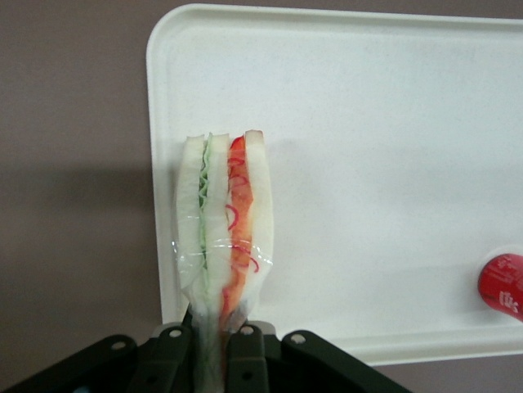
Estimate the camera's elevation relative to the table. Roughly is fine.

0.23 meters

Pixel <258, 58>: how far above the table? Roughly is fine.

0.00 meters

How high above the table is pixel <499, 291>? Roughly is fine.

0.02 meters

